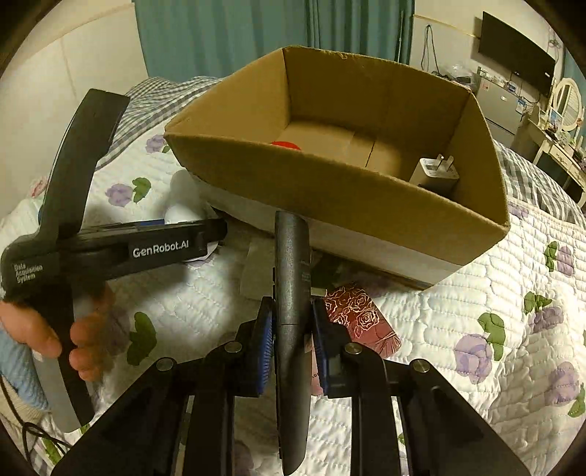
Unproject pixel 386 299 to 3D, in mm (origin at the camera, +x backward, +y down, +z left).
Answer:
(-159, 41, -72)

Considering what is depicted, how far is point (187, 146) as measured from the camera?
0.394 feet

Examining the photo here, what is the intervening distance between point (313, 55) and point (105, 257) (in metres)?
0.26

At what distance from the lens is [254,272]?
0.17 m

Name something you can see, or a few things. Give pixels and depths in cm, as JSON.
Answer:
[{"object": "box", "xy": [329, 190], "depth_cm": 10.5}, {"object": "long black remote-like bar", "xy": [291, 311], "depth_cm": 10.5}, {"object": "white plug adapter", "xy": [436, 172], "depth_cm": 15.5}, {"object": "dark red rose-patterned card", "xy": [362, 318], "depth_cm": 14.6}, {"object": "white floral quilt", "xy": [476, 311], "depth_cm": 13.4}]

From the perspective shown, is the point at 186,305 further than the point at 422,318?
Yes

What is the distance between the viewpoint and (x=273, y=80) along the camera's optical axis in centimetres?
19.9

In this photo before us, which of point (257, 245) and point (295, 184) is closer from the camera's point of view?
point (295, 184)

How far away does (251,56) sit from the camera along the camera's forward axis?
1.04 m

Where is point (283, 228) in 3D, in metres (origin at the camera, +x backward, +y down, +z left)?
(-0.124, -0.010, 0.005)

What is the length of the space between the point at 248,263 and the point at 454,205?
143mm

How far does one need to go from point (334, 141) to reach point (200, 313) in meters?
0.23

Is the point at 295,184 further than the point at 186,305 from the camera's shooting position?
No

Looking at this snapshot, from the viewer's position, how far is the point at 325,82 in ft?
0.68

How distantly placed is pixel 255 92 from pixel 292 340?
0.22 m

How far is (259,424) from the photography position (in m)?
0.11

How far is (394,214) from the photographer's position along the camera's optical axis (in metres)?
0.10

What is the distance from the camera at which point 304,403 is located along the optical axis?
0.297ft
